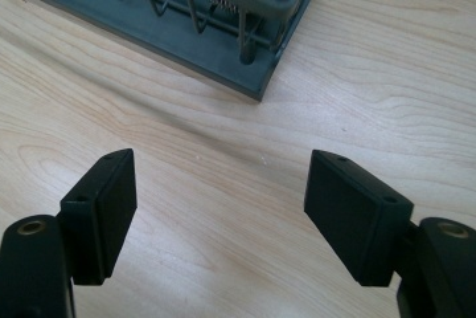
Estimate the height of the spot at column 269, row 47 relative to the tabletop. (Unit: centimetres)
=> around 2.5 centimetres
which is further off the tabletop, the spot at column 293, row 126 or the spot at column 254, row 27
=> the spot at column 254, row 27
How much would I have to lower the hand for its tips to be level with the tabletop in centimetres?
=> around 8.7 centimetres
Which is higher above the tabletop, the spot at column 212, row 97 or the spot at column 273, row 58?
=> the spot at column 273, row 58
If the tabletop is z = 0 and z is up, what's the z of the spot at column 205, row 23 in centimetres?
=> around 2.3 centimetres
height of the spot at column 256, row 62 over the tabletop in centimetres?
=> around 1.9 centimetres
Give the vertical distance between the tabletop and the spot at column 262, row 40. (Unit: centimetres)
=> around 3.1 centimetres
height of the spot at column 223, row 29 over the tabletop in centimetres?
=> around 2.3 centimetres
